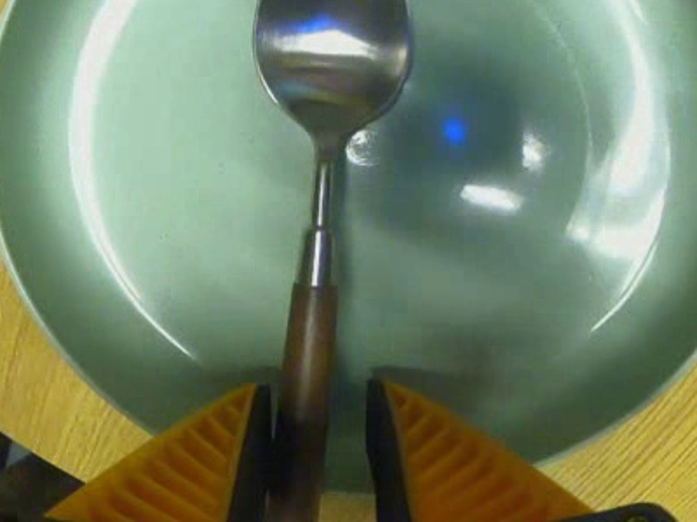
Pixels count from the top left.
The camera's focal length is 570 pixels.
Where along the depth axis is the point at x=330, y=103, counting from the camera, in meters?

About 0.131 meters

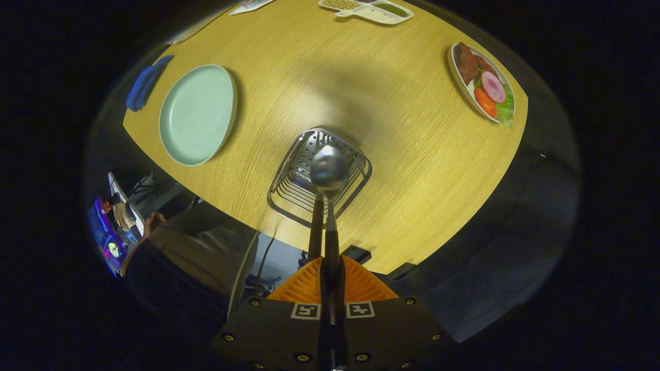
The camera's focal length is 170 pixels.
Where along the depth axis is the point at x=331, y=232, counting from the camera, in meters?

About 0.145 meters

